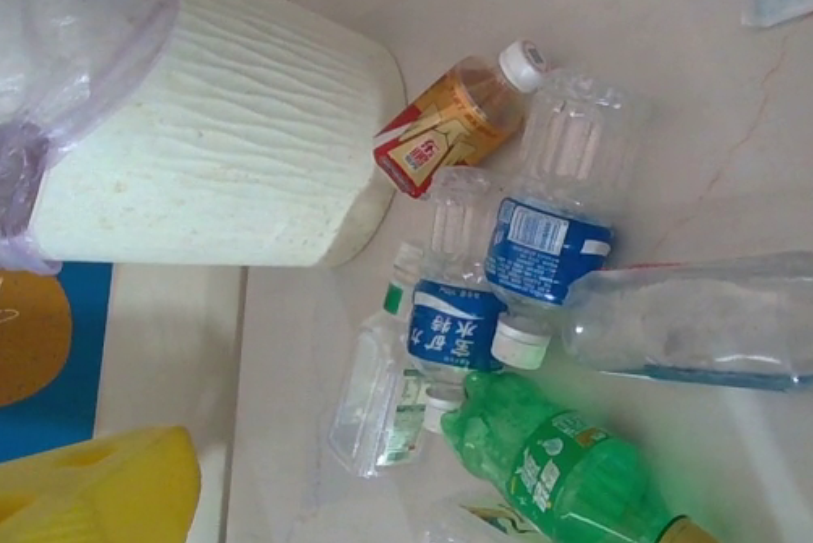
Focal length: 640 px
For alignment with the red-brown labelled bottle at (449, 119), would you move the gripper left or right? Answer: left
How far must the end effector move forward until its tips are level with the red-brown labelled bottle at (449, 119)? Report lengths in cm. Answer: 32.4 cm
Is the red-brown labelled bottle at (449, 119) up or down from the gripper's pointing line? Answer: down
